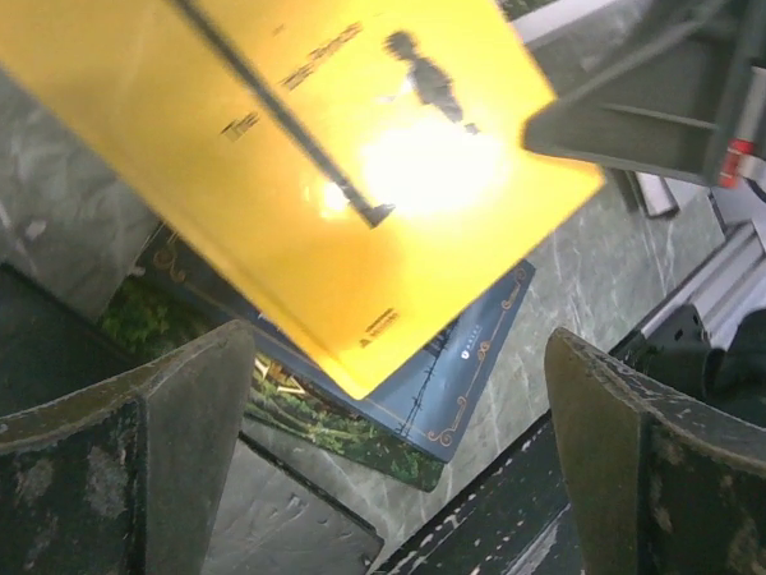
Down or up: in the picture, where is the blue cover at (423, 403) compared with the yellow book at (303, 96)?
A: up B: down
B
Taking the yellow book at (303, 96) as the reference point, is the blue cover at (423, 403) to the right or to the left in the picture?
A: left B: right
B
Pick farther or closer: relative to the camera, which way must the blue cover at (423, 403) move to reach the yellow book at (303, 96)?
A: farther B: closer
B
